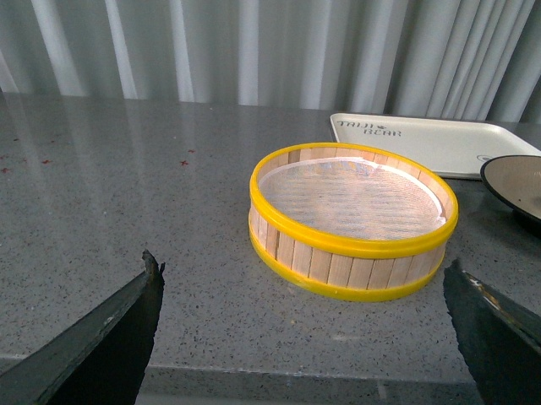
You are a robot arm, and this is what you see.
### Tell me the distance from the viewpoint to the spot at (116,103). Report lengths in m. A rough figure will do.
0.78 m

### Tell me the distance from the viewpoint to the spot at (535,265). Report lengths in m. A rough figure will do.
0.36 m

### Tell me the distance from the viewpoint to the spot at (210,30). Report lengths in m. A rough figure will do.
0.74 m

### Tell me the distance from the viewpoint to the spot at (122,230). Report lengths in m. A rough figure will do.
0.38 m

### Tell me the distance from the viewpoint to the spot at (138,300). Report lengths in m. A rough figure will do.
0.08 m

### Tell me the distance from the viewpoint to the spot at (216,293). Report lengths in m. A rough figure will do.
0.31 m

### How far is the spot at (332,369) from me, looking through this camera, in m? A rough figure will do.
0.25 m

